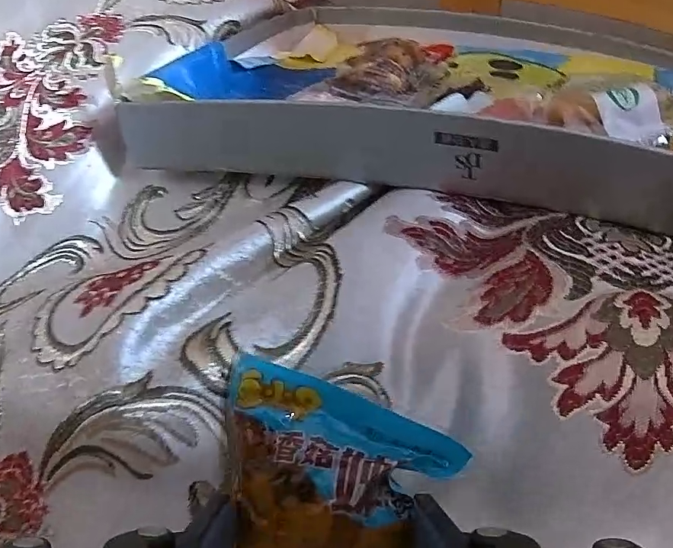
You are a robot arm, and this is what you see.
* **more distant: pixel (234,523) or pixel (208,328):** pixel (208,328)
* **farther target (pixel (299,127), pixel (621,101)):** pixel (299,127)
* **pixel (67,39) to pixel (621,101) dist (centimetres):** 31.7
* **which farther pixel (165,272) or pixel (67,39):** pixel (67,39)
* **depth of pixel (660,264) (centimetres):** 17.5
* **estimated 3D distance, pixel (165,272) to pixel (299,127) (centimetres):** 8.2
